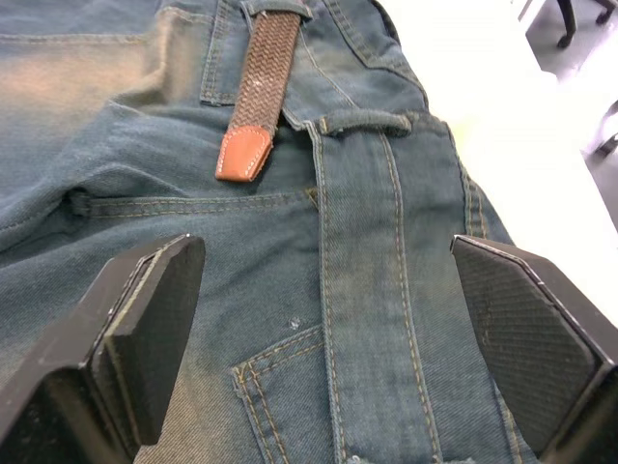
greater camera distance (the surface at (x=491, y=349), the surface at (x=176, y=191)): the surface at (x=176, y=191)
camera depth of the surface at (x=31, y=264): 14.5 cm
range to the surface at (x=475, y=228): 19.9 cm
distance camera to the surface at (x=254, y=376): 15.6 cm
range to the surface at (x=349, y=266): 17.6 cm
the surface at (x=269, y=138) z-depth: 19.5 cm
